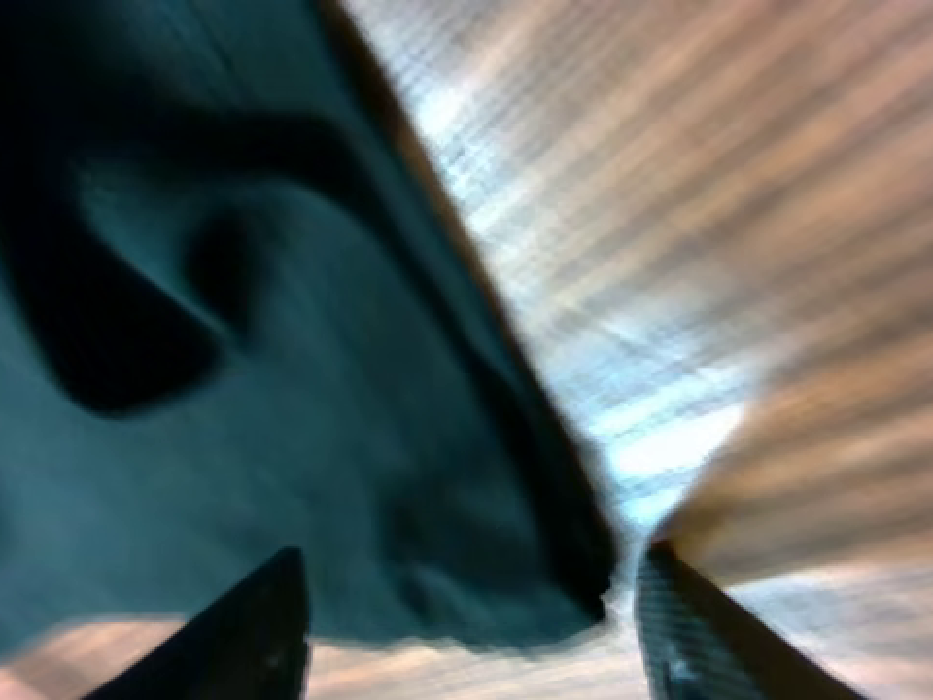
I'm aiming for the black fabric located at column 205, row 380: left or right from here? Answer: left
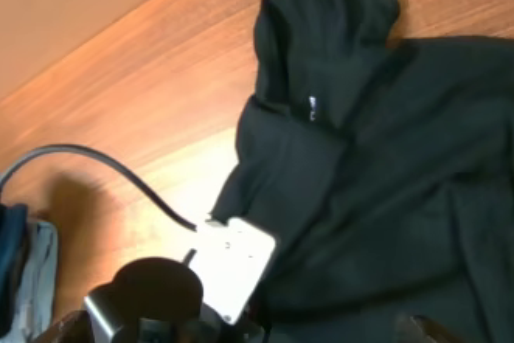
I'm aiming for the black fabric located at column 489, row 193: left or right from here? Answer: right
